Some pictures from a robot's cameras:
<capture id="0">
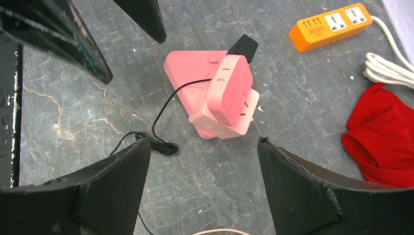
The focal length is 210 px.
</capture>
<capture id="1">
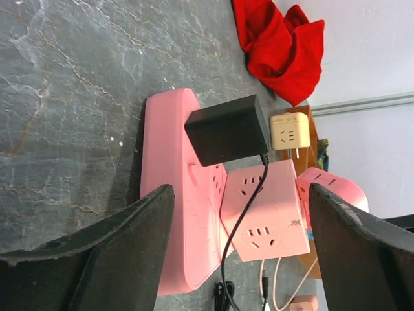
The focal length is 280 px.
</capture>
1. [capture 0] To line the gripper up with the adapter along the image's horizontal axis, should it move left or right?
right
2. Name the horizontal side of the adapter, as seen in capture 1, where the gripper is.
left
